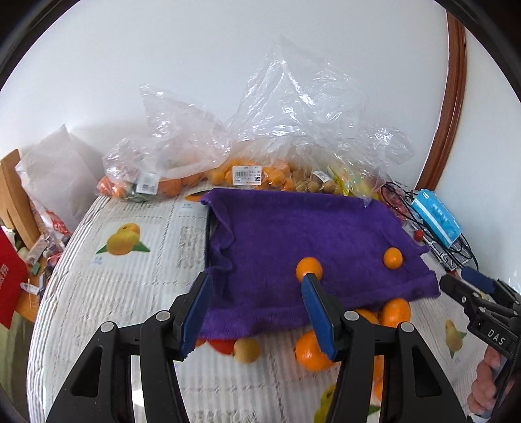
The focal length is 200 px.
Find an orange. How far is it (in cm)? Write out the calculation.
Position in the image: (308, 265)
Edges: (295, 270), (322, 267)
Size in the image = √((322 - 295)² + (270 - 267)²) = 27 px
Real size ≈ 3.1 cm
Distance = focal length · real size / size in the image = 200 · 3.1 / 27 = 23.0 cm
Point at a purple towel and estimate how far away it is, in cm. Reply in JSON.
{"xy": [264, 231], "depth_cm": 29.5}
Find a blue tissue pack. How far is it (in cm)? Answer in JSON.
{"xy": [427, 198], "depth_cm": 35.3}
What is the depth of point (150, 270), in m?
0.218
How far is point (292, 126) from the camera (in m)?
0.206
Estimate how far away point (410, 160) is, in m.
0.506
